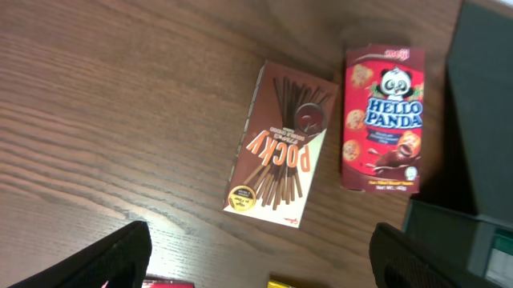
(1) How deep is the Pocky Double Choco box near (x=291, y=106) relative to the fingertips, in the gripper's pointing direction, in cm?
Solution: 17.1 centimeters
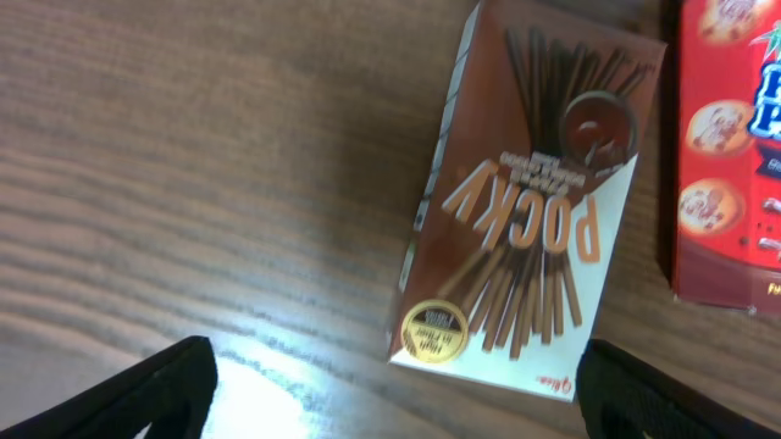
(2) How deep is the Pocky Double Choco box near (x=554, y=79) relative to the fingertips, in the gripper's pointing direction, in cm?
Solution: 9.1 centimeters
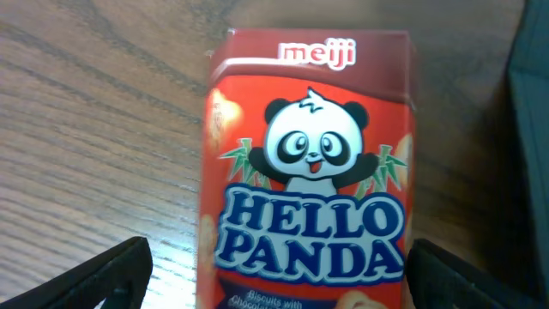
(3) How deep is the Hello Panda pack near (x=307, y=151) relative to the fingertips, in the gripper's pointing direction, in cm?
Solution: 0.8 centimeters
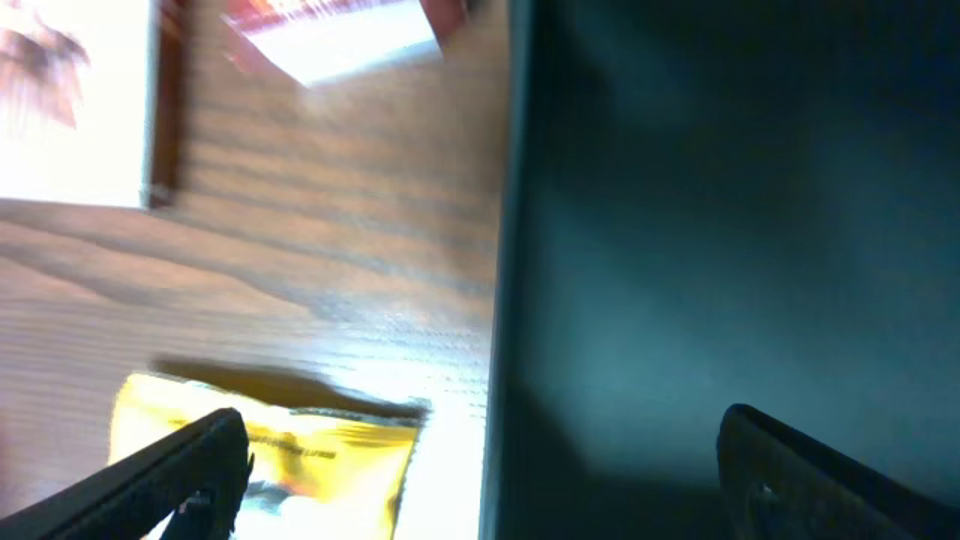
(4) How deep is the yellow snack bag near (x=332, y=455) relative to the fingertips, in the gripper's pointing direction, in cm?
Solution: 5.2 centimeters
